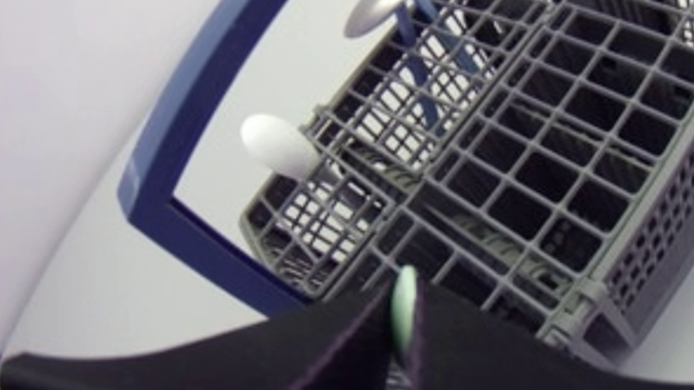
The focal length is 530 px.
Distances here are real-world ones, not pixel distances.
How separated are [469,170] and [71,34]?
0.588 meters

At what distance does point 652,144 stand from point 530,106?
0.146ft

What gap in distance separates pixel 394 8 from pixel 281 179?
8.9 cm

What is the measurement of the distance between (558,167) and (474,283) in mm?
46

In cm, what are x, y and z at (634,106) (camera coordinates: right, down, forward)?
(8.9, -2.7, 14.8)

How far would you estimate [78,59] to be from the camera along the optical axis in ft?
1.967

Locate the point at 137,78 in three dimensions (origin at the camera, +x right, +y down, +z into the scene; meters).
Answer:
(-0.280, -0.147, 0.656)

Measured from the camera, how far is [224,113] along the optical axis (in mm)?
539

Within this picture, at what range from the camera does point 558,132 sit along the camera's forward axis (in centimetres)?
16.4

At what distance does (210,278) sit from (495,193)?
9.2cm

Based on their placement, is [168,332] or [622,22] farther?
[168,332]

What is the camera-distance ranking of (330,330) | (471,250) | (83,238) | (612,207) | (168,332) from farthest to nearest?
(83,238)
(168,332)
(471,250)
(612,207)
(330,330)

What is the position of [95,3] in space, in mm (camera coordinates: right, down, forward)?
(-320, -226, 579)

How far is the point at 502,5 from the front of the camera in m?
0.204

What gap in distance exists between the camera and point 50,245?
680 millimetres

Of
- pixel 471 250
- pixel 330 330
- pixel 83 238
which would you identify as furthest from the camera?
pixel 83 238

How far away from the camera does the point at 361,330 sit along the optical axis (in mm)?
85

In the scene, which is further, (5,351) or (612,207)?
(5,351)

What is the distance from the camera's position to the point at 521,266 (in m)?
0.151

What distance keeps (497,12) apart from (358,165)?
85 millimetres

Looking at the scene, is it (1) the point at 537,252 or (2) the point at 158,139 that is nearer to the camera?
(2) the point at 158,139

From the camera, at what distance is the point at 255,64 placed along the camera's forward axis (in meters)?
0.550

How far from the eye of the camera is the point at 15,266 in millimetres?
659
